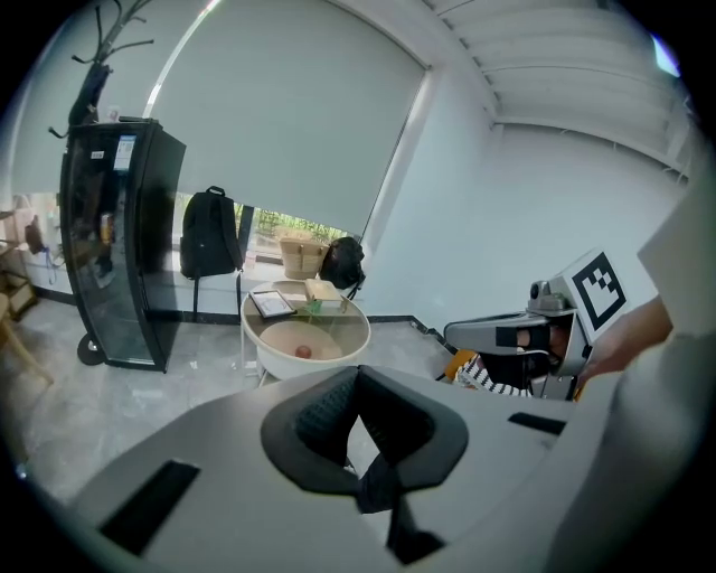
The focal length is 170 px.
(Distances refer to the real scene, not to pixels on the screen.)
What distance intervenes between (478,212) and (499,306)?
1090 mm

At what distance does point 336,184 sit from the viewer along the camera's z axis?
3.869 ft

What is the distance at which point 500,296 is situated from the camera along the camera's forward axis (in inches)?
57.79

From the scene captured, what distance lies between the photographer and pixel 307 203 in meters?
1.147

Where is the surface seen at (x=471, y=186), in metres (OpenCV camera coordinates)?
(1.323, -1.137, 1.596)

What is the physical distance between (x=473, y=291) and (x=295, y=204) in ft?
6.414

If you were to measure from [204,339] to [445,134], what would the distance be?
2505mm

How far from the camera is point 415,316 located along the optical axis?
2.173m

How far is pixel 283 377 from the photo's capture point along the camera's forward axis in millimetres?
682

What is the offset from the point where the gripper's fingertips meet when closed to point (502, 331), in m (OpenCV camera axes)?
(0.124, -0.010, 0.014)

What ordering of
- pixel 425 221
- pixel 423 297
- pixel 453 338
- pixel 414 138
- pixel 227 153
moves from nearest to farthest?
pixel 453 338
pixel 227 153
pixel 414 138
pixel 425 221
pixel 423 297

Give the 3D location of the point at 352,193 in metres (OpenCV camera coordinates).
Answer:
(-0.038, -0.737, 1.277)

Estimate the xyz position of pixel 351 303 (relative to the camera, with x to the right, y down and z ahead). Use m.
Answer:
(-0.036, 0.123, 1.041)

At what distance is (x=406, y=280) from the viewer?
5.729 ft

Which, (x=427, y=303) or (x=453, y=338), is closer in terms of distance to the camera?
(x=453, y=338)

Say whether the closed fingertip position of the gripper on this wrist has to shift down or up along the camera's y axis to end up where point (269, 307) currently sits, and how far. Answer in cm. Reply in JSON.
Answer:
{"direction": "down", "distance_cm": 4.9}

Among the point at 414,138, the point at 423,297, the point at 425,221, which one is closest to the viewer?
the point at 414,138

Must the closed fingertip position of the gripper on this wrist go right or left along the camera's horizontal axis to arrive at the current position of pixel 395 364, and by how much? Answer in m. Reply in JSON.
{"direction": "right", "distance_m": 0.313}

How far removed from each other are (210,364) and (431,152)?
2.205 metres

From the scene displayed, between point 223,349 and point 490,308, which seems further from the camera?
point 490,308

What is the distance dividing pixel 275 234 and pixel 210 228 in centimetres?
59.9

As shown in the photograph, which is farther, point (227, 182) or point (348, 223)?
point (348, 223)

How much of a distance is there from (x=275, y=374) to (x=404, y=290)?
1.479 m

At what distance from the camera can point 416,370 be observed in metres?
1.338

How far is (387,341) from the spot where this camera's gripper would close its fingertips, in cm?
162.5

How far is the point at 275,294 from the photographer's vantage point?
31.45 inches

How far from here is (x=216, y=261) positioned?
2.707 feet
